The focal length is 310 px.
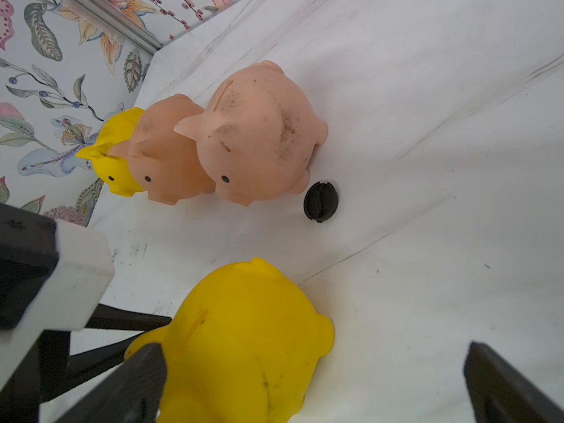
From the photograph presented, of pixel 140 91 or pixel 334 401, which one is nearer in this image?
pixel 334 401

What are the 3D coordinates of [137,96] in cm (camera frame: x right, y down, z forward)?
(-35.8, -27.2, 80.3)

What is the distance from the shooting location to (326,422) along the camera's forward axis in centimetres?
23.3

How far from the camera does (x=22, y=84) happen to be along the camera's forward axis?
65.5 centimetres

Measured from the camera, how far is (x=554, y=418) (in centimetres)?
6.3

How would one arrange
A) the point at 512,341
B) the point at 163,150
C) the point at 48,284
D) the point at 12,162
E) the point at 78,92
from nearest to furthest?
the point at 48,284 → the point at 512,341 → the point at 163,150 → the point at 12,162 → the point at 78,92

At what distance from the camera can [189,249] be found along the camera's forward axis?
1.346 feet

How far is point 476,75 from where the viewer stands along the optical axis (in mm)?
222

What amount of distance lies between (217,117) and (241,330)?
0.154m

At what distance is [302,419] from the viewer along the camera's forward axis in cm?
24.6

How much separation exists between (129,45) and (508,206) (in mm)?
881

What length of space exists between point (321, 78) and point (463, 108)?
0.535ft

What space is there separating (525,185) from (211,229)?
0.318 meters

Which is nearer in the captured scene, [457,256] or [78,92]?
[457,256]

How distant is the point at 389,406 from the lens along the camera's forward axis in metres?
0.206

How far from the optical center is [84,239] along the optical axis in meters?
0.121

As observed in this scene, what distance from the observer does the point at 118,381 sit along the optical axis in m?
0.085

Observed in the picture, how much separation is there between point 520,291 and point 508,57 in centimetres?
15.7

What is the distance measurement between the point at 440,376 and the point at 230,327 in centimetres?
13.1

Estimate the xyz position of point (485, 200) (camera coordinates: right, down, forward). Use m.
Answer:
(0.137, -0.007, 0.196)

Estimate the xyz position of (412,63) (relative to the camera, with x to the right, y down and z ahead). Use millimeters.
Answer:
(119, -126, 264)

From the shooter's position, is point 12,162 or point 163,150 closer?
point 163,150

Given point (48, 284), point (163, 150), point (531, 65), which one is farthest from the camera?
point (163, 150)
